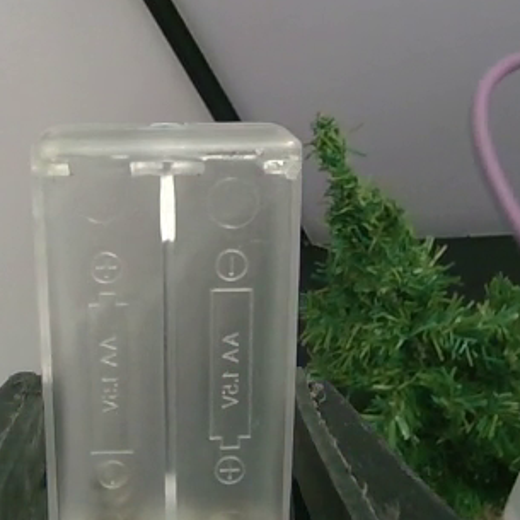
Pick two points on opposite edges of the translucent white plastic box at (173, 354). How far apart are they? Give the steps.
True size ≈ 3.2 cm
Endpoints: (43, 354), (294, 354)
Size in pixels = 294 - 43 = 251 px
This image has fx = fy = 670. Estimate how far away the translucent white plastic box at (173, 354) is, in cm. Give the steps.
Distance = focal length × true size / size in pixels = 670 × 3.2 / 251 = 8.5 cm
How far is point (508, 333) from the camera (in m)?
0.417
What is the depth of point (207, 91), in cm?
112.1
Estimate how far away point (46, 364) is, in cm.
8.6
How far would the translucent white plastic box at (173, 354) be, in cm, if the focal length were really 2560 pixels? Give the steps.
Distance = focal length × true size / size in pixels = 2560 × 3.2 / 251 = 32.6 cm
